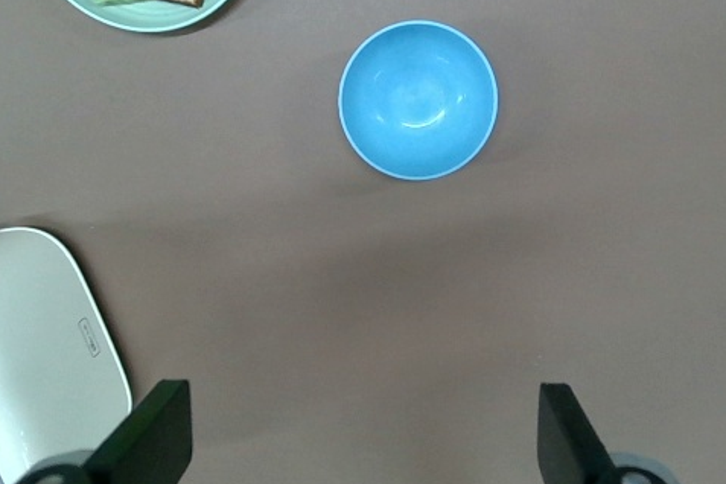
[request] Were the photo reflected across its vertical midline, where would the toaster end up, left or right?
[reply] Right
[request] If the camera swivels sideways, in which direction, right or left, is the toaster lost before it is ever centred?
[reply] Right
